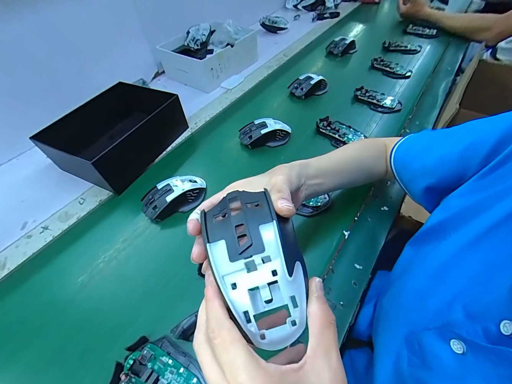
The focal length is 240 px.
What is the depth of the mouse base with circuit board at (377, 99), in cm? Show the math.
Edges: (353, 92), (401, 109)
Physical size: about 12.4 cm
Size in the image = sqrt((401 - 353)^2 + (109 - 92)^2) = 51 px
Depth = focal length * physical size / size in the image = 240 * 12.4 / 51 = 58.4 cm
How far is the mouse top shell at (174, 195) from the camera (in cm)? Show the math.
Edges: (142, 208), (206, 186)
Physical size: about 12.3 cm
Size in the image = sqrt((206 - 142)^2 + (208 - 186)^2) = 68 px
Depth = focal length * physical size / size in the image = 240 * 12.3 / 68 = 43.4 cm
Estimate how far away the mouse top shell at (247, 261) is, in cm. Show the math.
Edges: (234, 190), (283, 347)
Physical size: about 12.1 cm
Size in the image = sqrt((283 - 234)^2 + (347 - 190)^2) = 164 px
Depth = focal length * physical size / size in the image = 240 * 12.1 / 164 = 17.7 cm
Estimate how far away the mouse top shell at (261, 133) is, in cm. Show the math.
Edges: (239, 134), (291, 131)
Physical size: about 11.5 cm
Size in the image = sqrt((291 - 239)^2 + (134 - 131)^2) = 52 px
Depth = focal length * physical size / size in the image = 240 * 11.5 / 52 = 53.1 cm
